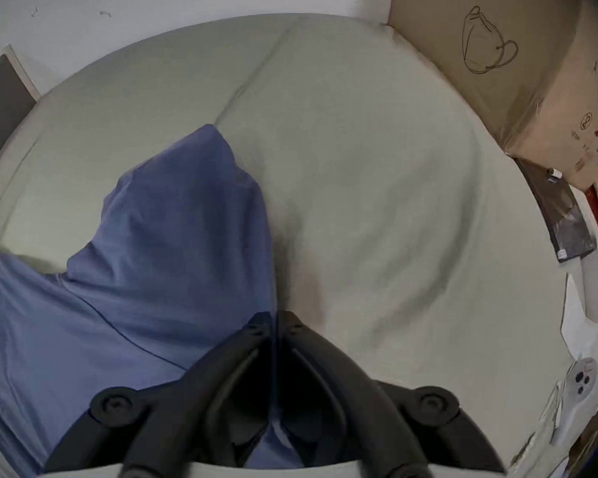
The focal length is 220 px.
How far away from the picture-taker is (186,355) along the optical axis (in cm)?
11.3

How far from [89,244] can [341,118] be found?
26.9cm

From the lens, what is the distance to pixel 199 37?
331 millimetres

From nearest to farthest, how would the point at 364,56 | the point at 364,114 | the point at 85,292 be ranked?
the point at 85,292 < the point at 364,114 < the point at 364,56

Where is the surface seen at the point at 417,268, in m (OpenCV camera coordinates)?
(0.085, 0.022, 0.146)

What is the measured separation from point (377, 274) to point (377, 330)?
3.6 cm

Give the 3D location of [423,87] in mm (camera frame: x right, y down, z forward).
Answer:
(199, -223, 255)

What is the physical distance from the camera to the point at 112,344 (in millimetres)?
112

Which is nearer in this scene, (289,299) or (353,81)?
(289,299)

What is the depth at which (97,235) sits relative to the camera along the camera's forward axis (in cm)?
13.9

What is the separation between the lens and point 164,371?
0.352 ft

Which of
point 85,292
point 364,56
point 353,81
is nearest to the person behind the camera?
point 85,292

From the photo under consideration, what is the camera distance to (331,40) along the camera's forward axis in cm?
30.9

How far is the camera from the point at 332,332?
0.128 metres

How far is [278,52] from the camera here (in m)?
0.270

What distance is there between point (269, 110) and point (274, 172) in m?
0.086

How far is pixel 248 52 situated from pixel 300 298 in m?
0.373

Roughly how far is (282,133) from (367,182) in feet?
0.290

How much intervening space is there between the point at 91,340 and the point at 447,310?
0.268m

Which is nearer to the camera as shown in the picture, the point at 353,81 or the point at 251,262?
the point at 251,262

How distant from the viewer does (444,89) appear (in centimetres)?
26.5

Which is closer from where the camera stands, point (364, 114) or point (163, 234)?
point (163, 234)

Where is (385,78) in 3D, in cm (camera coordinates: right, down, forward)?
(13.3, -22.5, 25.1)
